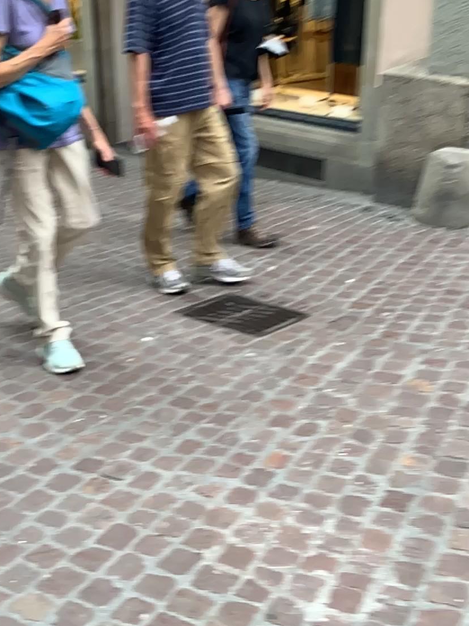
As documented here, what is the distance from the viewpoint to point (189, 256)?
473 centimetres

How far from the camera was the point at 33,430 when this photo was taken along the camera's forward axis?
9.84 feet

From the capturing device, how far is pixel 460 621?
6.78 feet

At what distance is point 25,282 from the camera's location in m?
3.41

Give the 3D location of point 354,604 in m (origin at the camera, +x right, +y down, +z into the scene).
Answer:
(0.28, 0.68, 2.14)

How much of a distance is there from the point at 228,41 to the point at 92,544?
314 centimetres

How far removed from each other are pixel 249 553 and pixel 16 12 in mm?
2001

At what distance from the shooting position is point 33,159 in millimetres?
3270

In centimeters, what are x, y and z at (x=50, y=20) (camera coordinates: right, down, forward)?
(-66, -105, 319)

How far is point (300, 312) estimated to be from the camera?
402cm

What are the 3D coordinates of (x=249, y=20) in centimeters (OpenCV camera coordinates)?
(8, -157, 477)

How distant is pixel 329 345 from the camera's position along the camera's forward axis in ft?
11.9

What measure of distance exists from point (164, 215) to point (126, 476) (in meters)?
1.80

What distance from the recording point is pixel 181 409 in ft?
10.3

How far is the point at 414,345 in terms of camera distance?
3.62 meters
